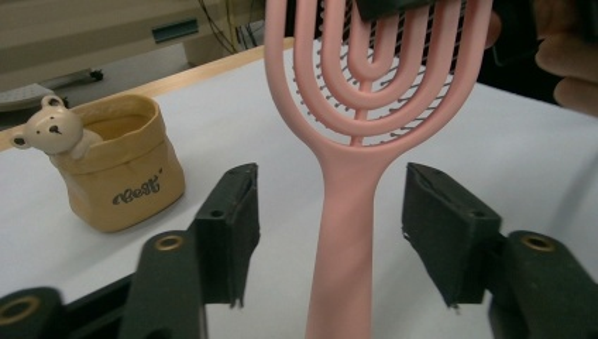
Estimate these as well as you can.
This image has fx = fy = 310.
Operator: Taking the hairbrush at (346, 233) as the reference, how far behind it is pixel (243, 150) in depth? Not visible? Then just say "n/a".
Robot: 7.6in.
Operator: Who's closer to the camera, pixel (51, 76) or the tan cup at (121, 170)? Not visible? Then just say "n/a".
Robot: The tan cup at (121, 170).
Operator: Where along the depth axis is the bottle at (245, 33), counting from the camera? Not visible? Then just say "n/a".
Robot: n/a
